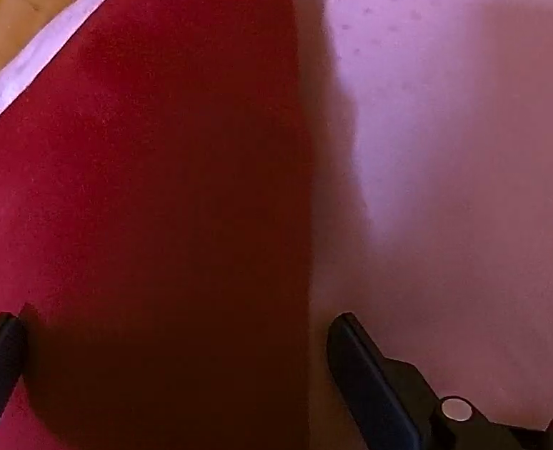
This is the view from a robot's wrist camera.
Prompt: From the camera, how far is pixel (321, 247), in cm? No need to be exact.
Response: 13 cm

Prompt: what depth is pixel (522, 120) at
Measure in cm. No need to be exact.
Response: 10 cm

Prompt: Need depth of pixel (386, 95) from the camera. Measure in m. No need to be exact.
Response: 0.13 m

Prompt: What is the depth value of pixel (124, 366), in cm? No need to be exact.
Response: 10 cm

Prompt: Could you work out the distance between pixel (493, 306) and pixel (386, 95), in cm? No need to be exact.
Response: 7 cm

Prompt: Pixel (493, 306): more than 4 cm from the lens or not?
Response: Yes

